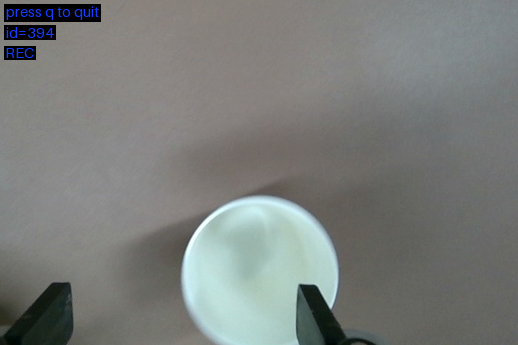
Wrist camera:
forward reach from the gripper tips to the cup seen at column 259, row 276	103 millimeters
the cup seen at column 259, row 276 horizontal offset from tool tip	right 47 millimeters
